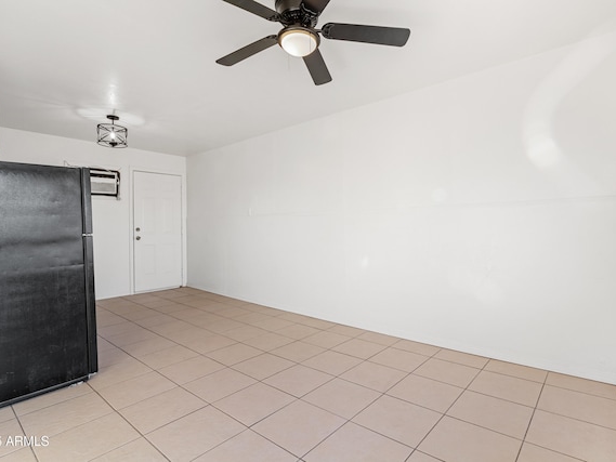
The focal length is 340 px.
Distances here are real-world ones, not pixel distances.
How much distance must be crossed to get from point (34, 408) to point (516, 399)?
331cm

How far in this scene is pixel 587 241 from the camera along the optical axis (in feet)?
8.30

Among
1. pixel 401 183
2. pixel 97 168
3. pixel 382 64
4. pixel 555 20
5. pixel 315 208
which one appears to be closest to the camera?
pixel 555 20

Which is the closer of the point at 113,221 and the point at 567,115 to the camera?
the point at 567,115

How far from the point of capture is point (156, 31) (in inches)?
95.2

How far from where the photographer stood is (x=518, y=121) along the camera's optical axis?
2.80 metres

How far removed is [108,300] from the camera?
218 inches

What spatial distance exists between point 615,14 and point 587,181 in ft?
3.61

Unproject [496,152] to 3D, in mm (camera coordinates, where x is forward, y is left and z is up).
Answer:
(2921, -1645, 690)

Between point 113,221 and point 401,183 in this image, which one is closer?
point 401,183

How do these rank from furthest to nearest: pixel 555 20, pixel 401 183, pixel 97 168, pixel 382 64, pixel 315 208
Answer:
pixel 97 168 > pixel 315 208 > pixel 401 183 > pixel 382 64 > pixel 555 20

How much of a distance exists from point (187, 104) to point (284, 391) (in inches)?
124

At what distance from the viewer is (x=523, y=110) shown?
9.09ft

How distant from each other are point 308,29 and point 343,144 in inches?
86.7

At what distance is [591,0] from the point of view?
6.68 feet

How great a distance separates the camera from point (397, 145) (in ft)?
11.7

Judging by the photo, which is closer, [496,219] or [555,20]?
[555,20]

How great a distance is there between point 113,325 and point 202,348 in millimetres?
1584

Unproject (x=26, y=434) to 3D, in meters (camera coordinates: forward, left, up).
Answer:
(2.07, 1.67, -1.21)

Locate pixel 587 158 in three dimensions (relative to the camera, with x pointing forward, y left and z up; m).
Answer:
(2.50, -2.11, 0.55)

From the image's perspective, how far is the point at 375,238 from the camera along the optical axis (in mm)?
3779

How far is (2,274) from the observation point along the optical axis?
2.40 meters

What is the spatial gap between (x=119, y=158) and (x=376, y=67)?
15.2 ft
